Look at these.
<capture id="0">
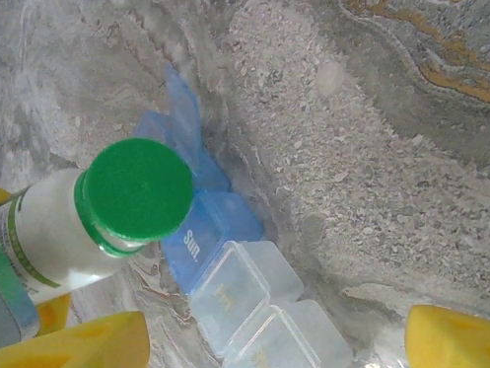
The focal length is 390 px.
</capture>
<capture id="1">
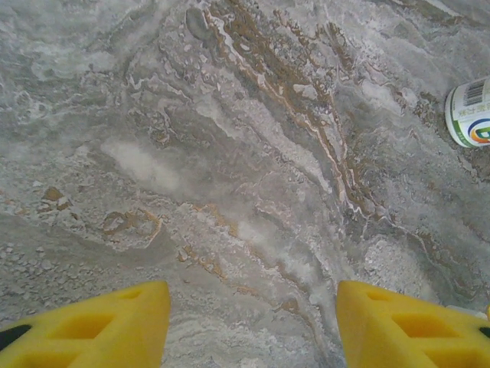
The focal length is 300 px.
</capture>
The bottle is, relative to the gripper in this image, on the right.
